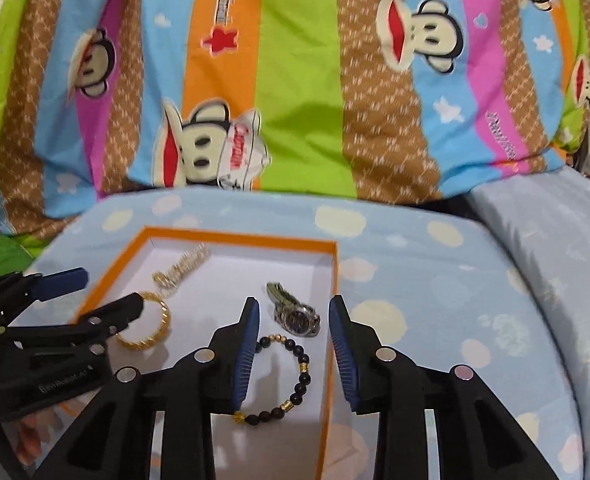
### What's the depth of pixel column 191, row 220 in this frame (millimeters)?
319 mm.

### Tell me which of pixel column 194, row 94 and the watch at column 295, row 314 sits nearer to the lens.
I'd say the watch at column 295, row 314.

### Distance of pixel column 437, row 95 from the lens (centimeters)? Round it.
Looks like 39 cm.

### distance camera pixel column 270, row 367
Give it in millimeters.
It's 173 mm away.

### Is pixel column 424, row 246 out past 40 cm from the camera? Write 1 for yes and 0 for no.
0

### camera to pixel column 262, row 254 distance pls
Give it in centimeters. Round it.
That's 26 cm.

